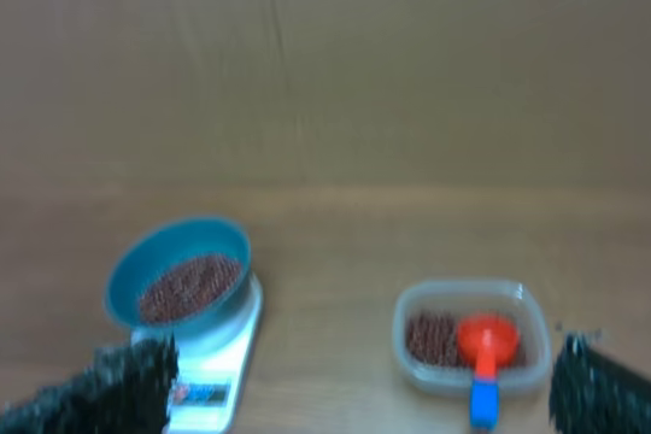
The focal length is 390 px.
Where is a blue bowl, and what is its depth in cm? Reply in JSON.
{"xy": [204, 235], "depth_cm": 52.7}
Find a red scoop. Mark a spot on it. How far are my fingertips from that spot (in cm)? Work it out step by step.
Where the fingertips would meet: at (367, 358), depth ≈ 9.5 cm
Red scoop: at (487, 333), depth ≈ 42.3 cm
Forward = object depth − fingertip depth = 42.3 − 9.5 = 32.8 cm
Right of the fingertips ≈ 13.0 cm
Down from the fingertips ≈ 9.3 cm
Distance = √(forward² + right² + down²) = √(32.8² + 13.0² + 9.3²) = 36.5 cm
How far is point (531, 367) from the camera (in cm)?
40.5
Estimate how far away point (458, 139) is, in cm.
63.5
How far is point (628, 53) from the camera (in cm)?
52.5
